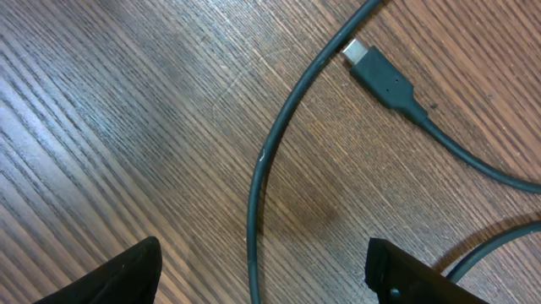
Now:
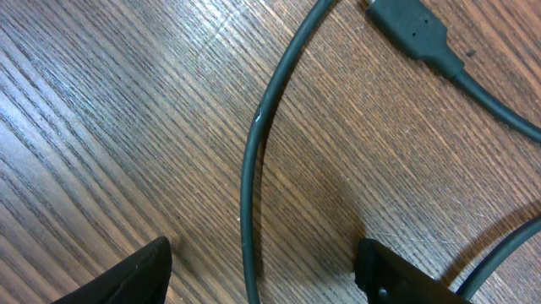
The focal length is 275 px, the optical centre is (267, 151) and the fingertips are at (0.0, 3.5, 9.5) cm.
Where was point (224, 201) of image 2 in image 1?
[232, 224]
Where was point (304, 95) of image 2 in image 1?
[300, 138]
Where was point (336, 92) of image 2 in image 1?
[325, 136]
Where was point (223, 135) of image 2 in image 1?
[233, 170]
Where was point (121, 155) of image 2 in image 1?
[147, 186]
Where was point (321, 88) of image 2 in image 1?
[313, 132]
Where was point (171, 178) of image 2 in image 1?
[188, 205]
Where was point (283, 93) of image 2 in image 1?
[282, 136]
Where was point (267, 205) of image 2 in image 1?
[269, 228]
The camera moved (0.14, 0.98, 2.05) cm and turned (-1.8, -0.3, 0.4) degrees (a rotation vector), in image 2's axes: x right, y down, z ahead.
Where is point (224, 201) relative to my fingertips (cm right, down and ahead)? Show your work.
In image 1: (232, 224)
Lens distortion: small
With the camera's turn undone = (232, 224) rotated by (1.8, 0.3, -0.4) degrees = (234, 215)
Parallax in y = 215 − 201 = 14 px
Pixels from centre = 215 − 151 = 64 px
Depth = (focal length × move down − pixels from centre × move ahead) ÷ parallax = (275 × 0.98 − 64 × 2.05) ÷ 14 = (269.5 − 131.2) ÷ 14 = 138.3 ÷ 14 = 9.9 cm
Right of the camera = (x − centre x) × depth ÷ focal length = (224 − 267) × 9.9 ÷ 275 = -1.5 cm
Down from the camera = (y − centre y) × depth ÷ focal length = (201 − 151) × 9.9 ÷ 275 = 1.8 cm
From the fingertips = (right, down, depth) − fingertips = (-1.5, 1.8, 9.9) − (0.0, 3.5, 9.5) = (-1.5, -1.7, 0.4) cm
Between the fingers? maybe
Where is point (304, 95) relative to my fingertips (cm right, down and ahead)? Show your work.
In image 1: (300, 138)
Lens distortion: small
With the camera's turn undone = (300, 138) rotated by (1.8, 0.3, -0.4) degrees = (301, 129)
Parallax in y = 129 − 95 = 34 px
Pixels from centre = 129 − 151 = -22 px
Depth = (focal length × move down − pixels from centre × move ahead) ÷ parallax = (275 × 0.98 − (-22) × 2.05) ÷ 34 = (269.5 − (-45.1)) ÷ 34 = 314.6 ÷ 34 = 9.3 cm
Right of the camera = (x − centre x) × depth ÷ focal length = (304 − 267) × 9.3 ÷ 275 = 1.3 cm
Down from the camera = (y − centre y) × depth ÷ focal length = (95 − 151) × 9.3 ÷ 275 = -1.9 cm
From the fingertips = (right, down, depth) − fingertips = (1.3, -1.9, 9.3) − (0.0, 3.5, 9.5) = (1.3, -5.4, -0.2) cm
Between the fingers? no
